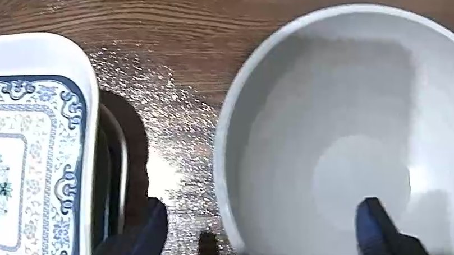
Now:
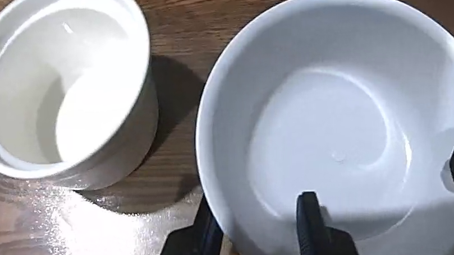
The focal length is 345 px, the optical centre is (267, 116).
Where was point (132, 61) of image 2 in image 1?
out of view
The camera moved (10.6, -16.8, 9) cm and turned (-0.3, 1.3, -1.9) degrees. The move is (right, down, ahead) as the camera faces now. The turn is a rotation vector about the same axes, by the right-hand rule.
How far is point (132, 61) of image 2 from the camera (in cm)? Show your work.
In image 1: out of view, so can't triangulate
Estimated depth ≈ 11.3 cm
